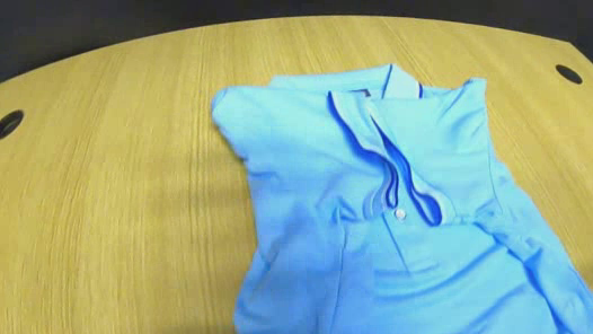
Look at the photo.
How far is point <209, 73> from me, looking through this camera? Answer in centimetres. 43.5 cm, roughly.
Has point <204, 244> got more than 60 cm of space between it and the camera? Nope
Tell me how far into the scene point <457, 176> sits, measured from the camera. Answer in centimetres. That's 30.1 cm.
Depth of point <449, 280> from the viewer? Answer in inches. Somewhere near 9.5 in.
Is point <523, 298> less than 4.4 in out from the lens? Nope
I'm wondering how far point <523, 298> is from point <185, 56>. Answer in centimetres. Roughly 50.7 cm.
